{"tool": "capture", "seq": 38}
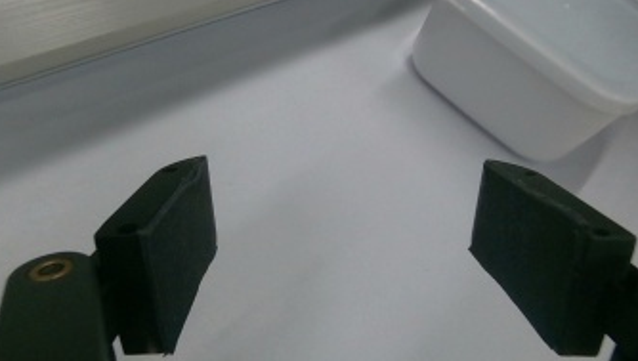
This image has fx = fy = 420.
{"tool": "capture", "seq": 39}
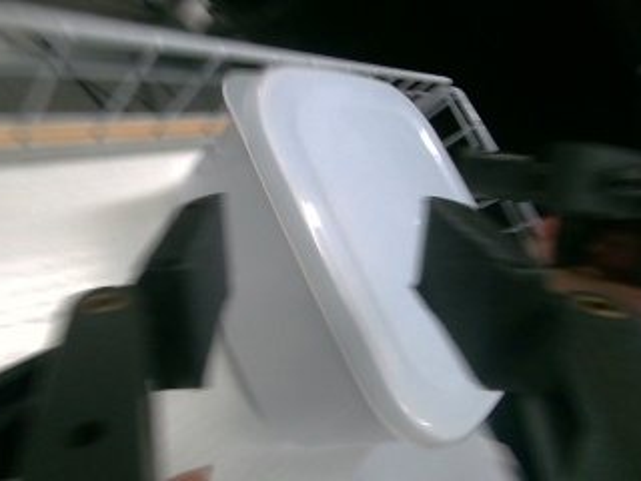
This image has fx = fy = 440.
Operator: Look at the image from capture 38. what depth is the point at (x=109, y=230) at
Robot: About 7.6 cm.
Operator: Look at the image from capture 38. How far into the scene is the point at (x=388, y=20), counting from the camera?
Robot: Close to 29.8 cm.
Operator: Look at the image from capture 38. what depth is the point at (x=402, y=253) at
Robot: Maybe 19.9 cm.
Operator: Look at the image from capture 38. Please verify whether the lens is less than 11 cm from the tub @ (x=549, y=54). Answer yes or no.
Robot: no
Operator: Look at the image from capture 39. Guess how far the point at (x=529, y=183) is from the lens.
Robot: Somewhere near 21.3 cm.
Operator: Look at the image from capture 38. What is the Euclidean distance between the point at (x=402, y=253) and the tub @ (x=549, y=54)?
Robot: My estimate is 12.1 cm.
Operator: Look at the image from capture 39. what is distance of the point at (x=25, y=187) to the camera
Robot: The camera is 31.8 cm from the point at (x=25, y=187).
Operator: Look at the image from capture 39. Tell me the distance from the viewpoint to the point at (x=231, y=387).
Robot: It's roughly 35.8 cm from the lens.
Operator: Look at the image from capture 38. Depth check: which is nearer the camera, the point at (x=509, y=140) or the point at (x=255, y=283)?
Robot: The point at (x=255, y=283) is the nearer one.
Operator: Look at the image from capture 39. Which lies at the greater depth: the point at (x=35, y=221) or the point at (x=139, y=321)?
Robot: The farther one is the point at (x=35, y=221).
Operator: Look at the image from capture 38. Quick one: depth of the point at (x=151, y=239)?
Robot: 7.5 cm or so.
